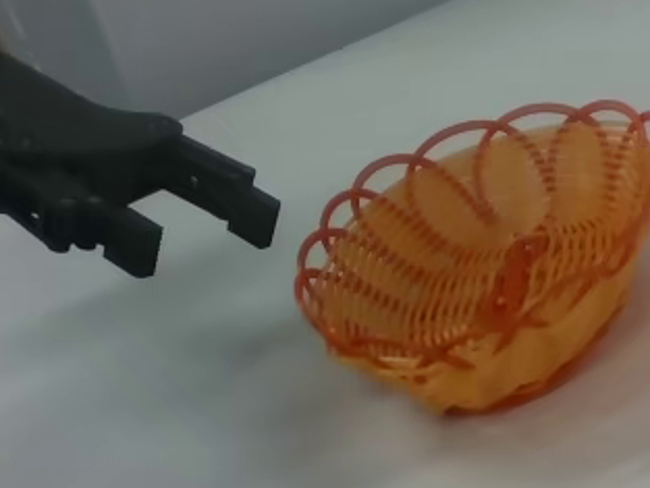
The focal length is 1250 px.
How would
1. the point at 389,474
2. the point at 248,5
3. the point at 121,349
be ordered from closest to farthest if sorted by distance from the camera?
the point at 389,474, the point at 121,349, the point at 248,5

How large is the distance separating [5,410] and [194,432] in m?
0.117

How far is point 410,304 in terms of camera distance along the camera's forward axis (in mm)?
481

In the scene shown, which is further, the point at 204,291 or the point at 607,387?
the point at 204,291

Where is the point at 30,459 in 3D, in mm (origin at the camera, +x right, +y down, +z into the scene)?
(-117, 86, 500)

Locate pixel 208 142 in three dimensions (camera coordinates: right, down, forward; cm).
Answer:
(-7.5, -6.5, 81.2)

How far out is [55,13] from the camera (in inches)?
36.63

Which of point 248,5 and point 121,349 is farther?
point 248,5

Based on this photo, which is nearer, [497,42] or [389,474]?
[389,474]

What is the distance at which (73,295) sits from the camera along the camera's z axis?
648 mm

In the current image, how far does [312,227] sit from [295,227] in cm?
1.1

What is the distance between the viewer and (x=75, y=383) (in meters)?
0.552

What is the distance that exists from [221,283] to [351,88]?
263mm

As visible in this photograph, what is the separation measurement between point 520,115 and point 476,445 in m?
0.266

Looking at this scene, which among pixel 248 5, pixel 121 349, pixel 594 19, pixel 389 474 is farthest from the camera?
pixel 248 5

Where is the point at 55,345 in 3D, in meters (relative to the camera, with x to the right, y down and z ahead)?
(-0.127, 0.048, 0.595)

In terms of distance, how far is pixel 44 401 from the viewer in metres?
0.544

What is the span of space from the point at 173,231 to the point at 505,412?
1.023 feet

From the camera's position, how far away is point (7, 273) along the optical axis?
2.348 ft

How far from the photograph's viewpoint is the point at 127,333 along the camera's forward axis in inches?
22.92

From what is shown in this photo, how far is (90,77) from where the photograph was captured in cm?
93.9

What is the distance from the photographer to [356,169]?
2.219ft

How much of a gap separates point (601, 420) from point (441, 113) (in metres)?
0.349
